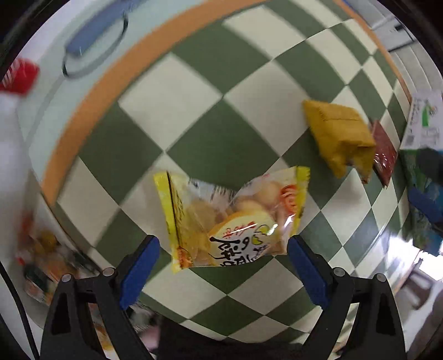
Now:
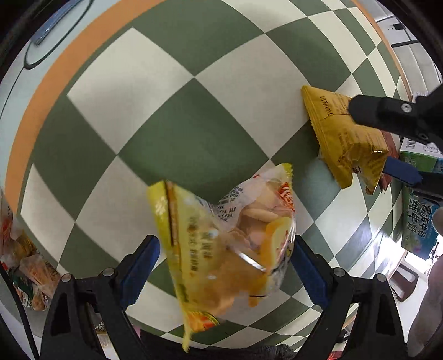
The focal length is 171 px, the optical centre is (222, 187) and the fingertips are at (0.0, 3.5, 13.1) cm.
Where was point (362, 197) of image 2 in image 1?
[363, 191]
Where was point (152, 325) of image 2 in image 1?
[174, 310]
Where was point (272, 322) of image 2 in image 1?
[287, 314]
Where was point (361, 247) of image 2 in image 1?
[369, 240]
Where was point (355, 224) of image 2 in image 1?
[359, 216]
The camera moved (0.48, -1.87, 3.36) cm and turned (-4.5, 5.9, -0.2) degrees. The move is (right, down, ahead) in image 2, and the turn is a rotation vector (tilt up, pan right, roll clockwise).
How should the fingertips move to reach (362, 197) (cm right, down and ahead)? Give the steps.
In image 1: (363, 191)
Lens distortion: too large to triangulate
Depth ≈ 14.2 cm
Right of the camera ≈ 15.5 cm
Down from the camera ≈ 1.0 cm
From the fingertips = (right, down, depth) - fingertips = (15.5, 1.0, 14.2) - (0.0, 3.5, 13.1) = (15.5, -2.5, 1.1) cm
Between the fingers? no
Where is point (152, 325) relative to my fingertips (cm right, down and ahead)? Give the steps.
In image 1: (174, 310)
Lens distortion: too large to triangulate
Depth ≈ 13.7 cm
Right of the camera ≈ -8.2 cm
Down from the camera ≈ 16.1 cm
From the fingertips = (right, down, depth) - fingertips = (-8.2, 16.1, 13.7) - (0.0, 3.5, 13.1) = (-8.2, 12.6, 0.6) cm
Between the fingers? no
